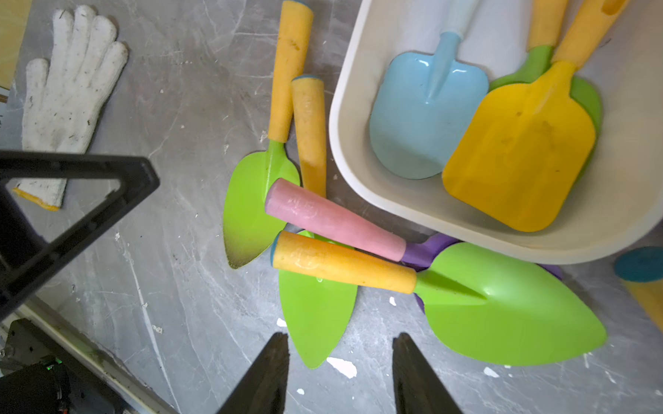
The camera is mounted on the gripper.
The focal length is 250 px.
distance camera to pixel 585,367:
17 centimeters.
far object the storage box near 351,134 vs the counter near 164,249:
The counter.
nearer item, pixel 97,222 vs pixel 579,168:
Pixel 97,222.
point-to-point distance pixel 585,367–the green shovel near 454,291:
9 centimeters.
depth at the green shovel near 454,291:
18 centimeters.
